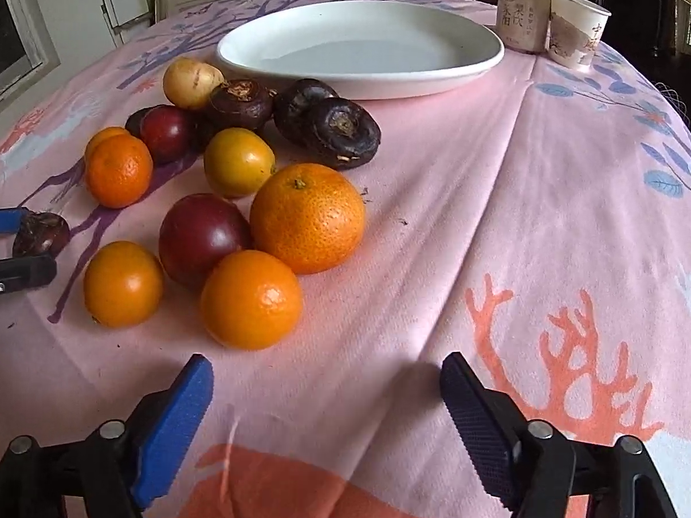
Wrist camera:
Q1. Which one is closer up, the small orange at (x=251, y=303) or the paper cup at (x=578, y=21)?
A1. The small orange

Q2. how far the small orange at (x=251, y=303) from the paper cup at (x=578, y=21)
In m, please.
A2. About 0.408 m

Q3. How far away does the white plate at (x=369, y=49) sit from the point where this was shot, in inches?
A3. About 11.6 in

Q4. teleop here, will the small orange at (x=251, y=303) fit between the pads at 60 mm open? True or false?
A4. True

